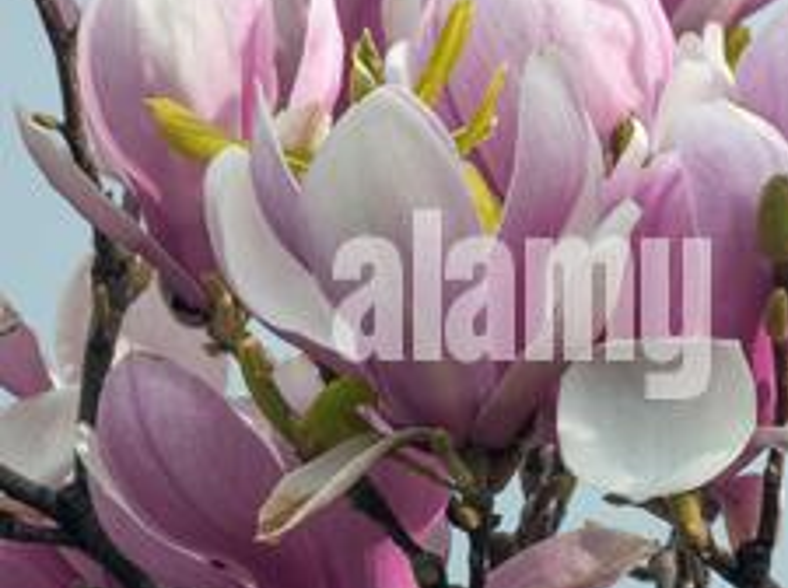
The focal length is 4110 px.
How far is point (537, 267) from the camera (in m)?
1.058
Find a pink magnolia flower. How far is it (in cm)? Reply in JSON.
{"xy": [313, 572], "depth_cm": 117.2}
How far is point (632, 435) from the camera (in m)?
1.049
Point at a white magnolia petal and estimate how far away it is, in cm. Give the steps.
Pixel: (260, 257)
Endpoints: (211, 166), (327, 351)
Apparent size = √((327 − 211)² + (351 − 166)²) = 218 px
Real size ≈ 5.7 cm
Depth = focal length × real size / apparent size = 4110 × 5.7 / 218 = 107.5 cm
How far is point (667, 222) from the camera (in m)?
1.061
